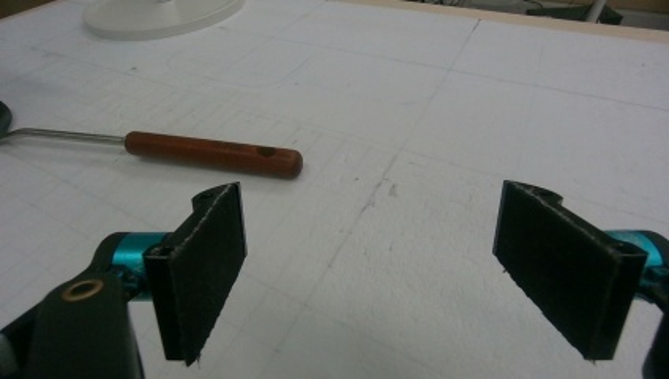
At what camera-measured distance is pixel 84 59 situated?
0.374 m

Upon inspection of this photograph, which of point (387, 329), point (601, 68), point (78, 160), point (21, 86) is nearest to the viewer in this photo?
point (387, 329)

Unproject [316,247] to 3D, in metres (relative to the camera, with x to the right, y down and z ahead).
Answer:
(-0.010, 0.032, 0.187)

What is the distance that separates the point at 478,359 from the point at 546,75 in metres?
0.262

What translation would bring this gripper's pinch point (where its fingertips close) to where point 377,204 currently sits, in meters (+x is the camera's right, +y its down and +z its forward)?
(0.017, 0.003, 0.094)

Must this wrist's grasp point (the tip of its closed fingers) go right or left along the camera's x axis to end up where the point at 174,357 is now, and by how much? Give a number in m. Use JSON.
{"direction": "left", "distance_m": 0.040}

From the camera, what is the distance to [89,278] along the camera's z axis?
6.3 centimetres

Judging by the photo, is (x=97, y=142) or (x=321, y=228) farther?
(x=97, y=142)

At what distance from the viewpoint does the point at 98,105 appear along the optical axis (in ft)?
1.001

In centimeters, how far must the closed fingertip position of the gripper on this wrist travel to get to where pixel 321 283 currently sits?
7.4

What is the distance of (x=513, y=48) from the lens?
33.6cm

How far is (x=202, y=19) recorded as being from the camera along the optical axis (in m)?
0.414

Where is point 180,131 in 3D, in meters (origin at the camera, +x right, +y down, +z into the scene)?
(-0.121, -0.045, 0.269)

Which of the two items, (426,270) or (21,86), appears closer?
(426,270)

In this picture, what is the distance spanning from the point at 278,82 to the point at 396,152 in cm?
14.0

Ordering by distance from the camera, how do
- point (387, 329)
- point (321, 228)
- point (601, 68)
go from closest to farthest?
point (387, 329)
point (321, 228)
point (601, 68)

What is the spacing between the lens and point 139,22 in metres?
0.414

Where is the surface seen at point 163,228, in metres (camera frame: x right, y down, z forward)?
(-0.101, 0.023, 0.203)

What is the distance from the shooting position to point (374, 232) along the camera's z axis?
191 millimetres

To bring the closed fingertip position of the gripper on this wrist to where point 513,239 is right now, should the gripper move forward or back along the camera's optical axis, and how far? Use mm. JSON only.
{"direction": "back", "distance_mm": 18}

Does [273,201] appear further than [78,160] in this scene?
No

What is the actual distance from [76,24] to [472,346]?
58.3 centimetres

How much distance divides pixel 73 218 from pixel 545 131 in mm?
320

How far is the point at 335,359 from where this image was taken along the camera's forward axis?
0.482ft

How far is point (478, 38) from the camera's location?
353 mm

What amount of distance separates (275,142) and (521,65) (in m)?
0.236

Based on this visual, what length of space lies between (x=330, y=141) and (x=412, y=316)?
137 millimetres
